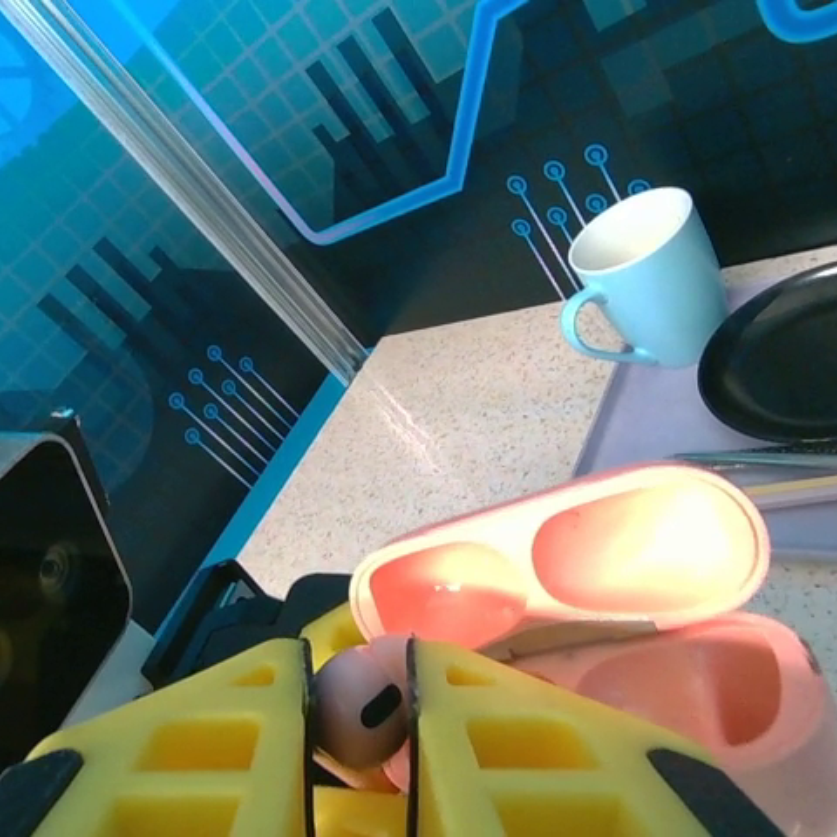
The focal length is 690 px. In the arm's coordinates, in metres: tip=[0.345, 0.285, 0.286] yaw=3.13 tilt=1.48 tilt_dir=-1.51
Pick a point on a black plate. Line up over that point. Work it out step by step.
Black plate: at (804, 365)
Where the gripper would land: (361, 679)
Error right in the image ≈ 0.147 m
Error up in the image ≈ 0.301 m
Image right, in the arm's axes = (cos(yaw), sin(yaw)) = (cos(3.13), sin(3.13)) = (-1.000, 0.012)
Image up, in the arm's axes = (-sin(yaw), cos(yaw)) = (-0.012, -1.000)
Move = error right * image right + error up * image up = 0.147 * (-1.000, 0.012) + 0.301 * (-0.012, -1.000) = (-0.151, -0.299) m
New position = tip + move = (0.345, 0.285) + (-0.151, -0.299) = (0.194, -0.014) m
Length of the move = sqrt((-0.151)^2 + (-0.299)^2) = 0.335 m
Lined up before moving (within 0.02 m)? 0.335 >= 0.02, so no
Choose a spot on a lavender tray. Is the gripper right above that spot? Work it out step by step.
Lavender tray: at (653, 417)
Where the gripper would land: (361, 679)
Error right in the image ≈ 0.059 m
Error up in the image ≈ 0.335 m
Image right, in the arm's axes = (cos(yaw), sin(yaw)) = (cos(3.13), sin(3.13)) = (-1.000, 0.012)
Image up, in the arm's axes = (-sin(yaw), cos(yaw)) = (-0.012, -1.000)
Move = error right * image right + error up * image up = 0.059 * (-1.000, 0.012) + 0.335 * (-0.012, -1.000) = (-0.063, -0.334) m
New position = tip + move = (0.345, 0.285) + (-0.063, -0.334) = (0.282, -0.049) m
Length of the move = sqrt((-0.063)^2 + (-0.334)^2) = 0.340 m
Lined up (within 0.02 m)? 0.340 >= 0.02, so no
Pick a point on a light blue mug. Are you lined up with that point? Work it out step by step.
Light blue mug: at (646, 260)
Where the gripper would land: (361, 679)
Error right in the image ≈ 0.104 m
Error up in the image ≈ 0.348 m
Image right, in the arm's axes = (cos(yaw), sin(yaw)) = (cos(3.13), sin(3.13)) = (-1.000, 0.012)
Image up, in the arm's axes = (-sin(yaw), cos(yaw)) = (-0.012, -1.000)
Move = error right * image right + error up * image up = 0.104 * (-1.000, 0.012) + 0.348 * (-0.012, -1.000) = (-0.108, -0.347) m
New position = tip + move = (0.345, 0.285) + (-0.108, -0.347) = (0.237, -0.062) m
Length of the move = sqrt((-0.108)^2 + (-0.347)^2) = 0.363 m
Lined up (within 0.02 m)? 0.363 >= 0.02, so no
